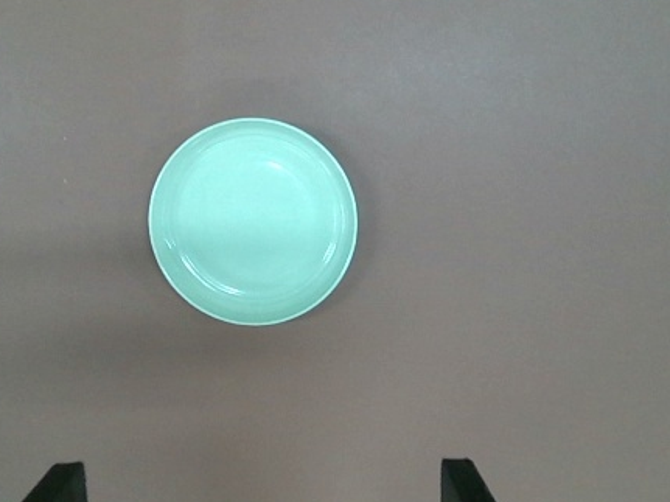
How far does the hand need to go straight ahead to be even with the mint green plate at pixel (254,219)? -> 43.6 centimetres along the approach axis.
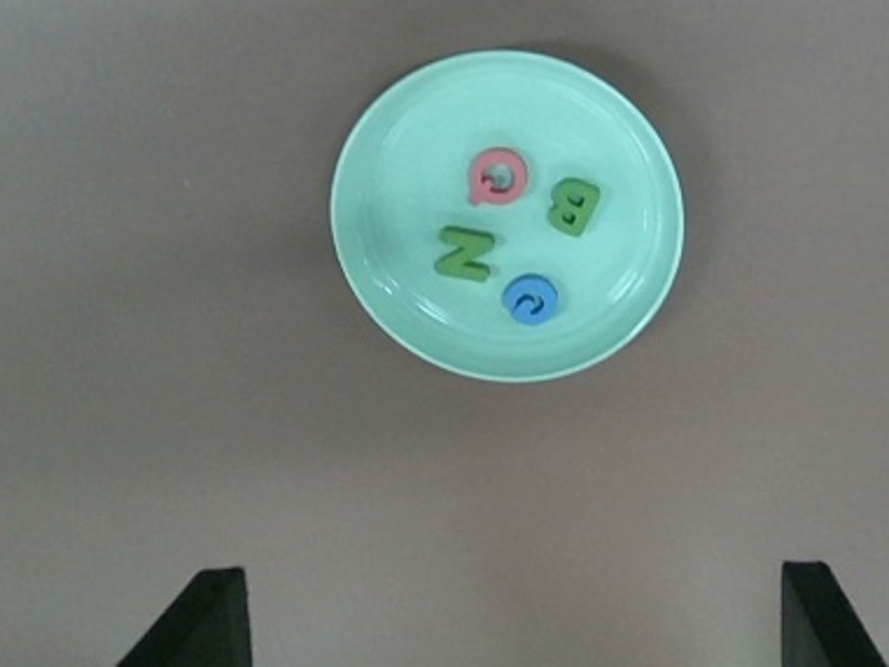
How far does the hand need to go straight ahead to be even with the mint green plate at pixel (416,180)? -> 37.0 centimetres along the approach axis.
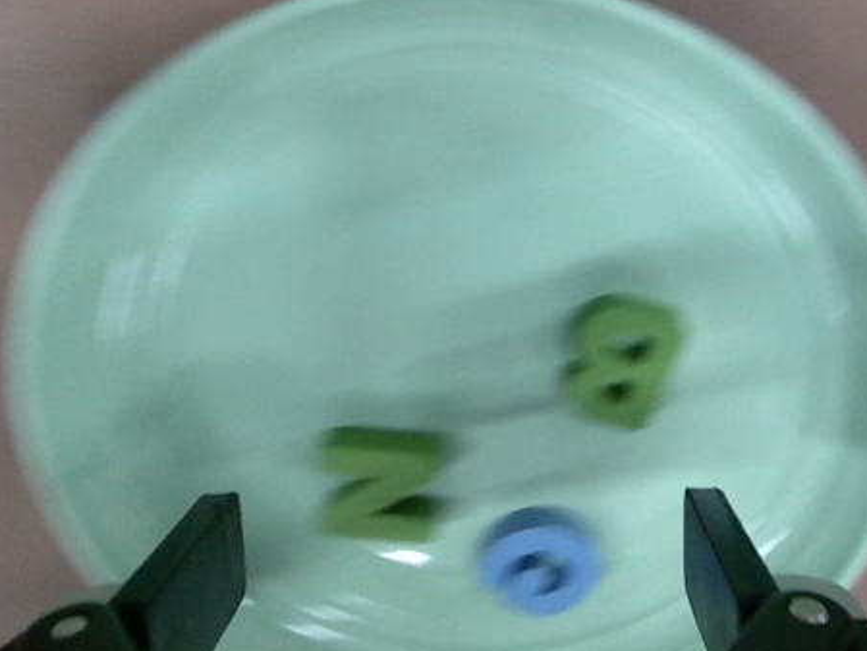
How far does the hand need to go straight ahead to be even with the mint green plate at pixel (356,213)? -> 1.6 centimetres along the approach axis.
